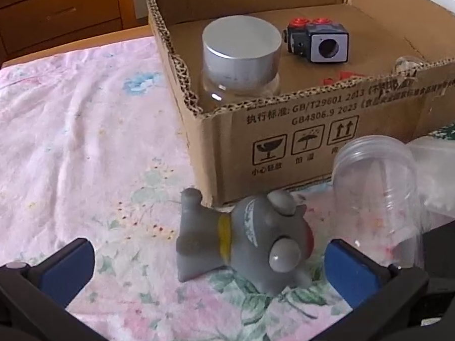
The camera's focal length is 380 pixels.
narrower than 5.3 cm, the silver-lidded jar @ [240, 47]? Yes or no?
Yes

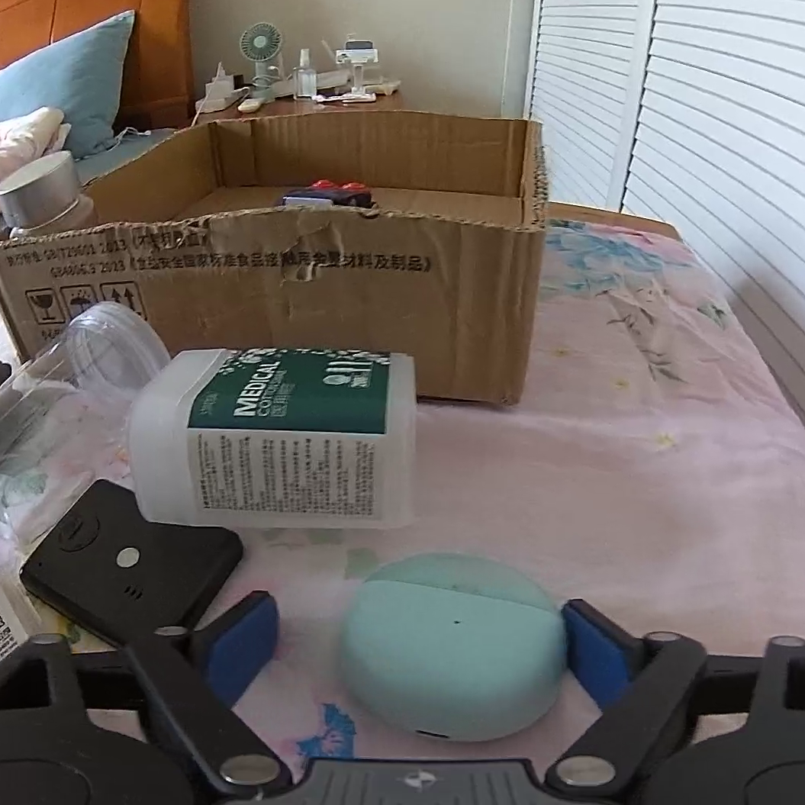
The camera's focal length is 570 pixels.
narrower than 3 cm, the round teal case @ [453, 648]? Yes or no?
No

